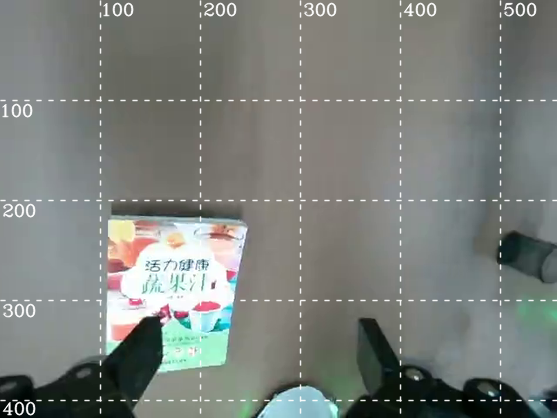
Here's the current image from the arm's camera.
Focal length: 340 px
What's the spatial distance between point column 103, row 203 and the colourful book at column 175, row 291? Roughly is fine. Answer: 148 millimeters
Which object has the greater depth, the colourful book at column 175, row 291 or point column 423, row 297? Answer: point column 423, row 297
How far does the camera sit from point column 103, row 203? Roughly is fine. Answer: 414 millimeters
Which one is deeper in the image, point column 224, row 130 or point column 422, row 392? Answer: point column 224, row 130
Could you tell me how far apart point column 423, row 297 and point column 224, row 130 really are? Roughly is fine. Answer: 526 millimeters
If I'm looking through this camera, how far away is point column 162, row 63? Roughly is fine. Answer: 402 millimeters
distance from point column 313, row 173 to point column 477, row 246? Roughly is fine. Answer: 448 millimeters
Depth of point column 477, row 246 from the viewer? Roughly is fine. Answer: 726 millimeters
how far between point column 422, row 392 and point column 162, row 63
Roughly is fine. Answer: 426 millimeters
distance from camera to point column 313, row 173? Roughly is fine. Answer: 521 millimeters
